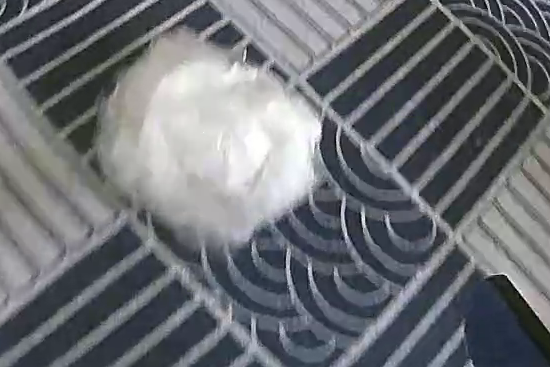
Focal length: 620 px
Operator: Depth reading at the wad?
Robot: 0.148 meters
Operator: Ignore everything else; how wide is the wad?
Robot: 0.057 meters
